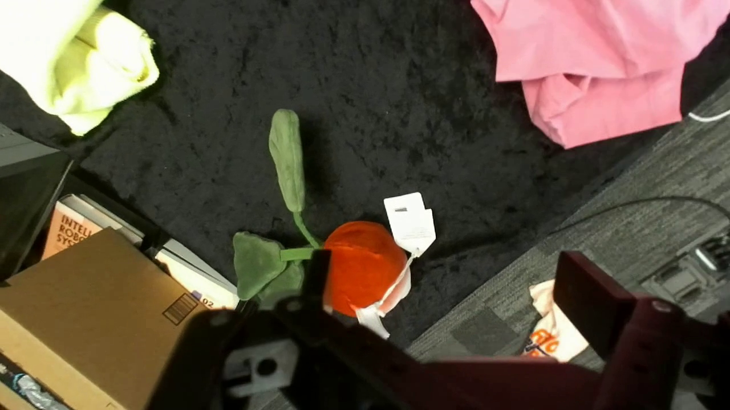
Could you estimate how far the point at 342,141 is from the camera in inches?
14.06

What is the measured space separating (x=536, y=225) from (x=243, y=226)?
26.8cm

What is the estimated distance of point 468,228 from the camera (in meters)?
0.361

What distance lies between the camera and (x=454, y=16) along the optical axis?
0.308 metres

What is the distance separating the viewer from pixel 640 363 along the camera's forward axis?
0.086 meters

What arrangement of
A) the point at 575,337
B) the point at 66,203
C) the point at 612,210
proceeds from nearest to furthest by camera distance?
the point at 66,203, the point at 612,210, the point at 575,337

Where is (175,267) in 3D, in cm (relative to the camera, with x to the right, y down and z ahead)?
(-40.4, 12.7, 88.3)

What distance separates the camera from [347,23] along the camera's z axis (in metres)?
0.324

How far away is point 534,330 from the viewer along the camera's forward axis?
54.50 inches

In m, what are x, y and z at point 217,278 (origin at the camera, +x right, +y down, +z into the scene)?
(-0.313, 0.150, 0.878)

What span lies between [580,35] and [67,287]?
2.734ft

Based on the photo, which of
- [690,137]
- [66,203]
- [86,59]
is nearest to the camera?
[86,59]

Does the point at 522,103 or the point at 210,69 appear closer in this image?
the point at 522,103

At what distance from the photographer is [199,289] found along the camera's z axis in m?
0.881

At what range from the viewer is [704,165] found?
1.129 meters

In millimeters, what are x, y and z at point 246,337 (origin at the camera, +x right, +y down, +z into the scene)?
(-31, 34, 109)

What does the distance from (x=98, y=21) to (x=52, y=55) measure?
0.147 ft

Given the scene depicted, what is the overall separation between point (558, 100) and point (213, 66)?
27.5 centimetres

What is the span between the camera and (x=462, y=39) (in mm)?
311

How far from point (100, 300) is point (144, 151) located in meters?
0.484

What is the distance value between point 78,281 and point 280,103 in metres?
0.622

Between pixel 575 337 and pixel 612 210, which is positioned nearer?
pixel 612 210

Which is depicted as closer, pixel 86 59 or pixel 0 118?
pixel 86 59
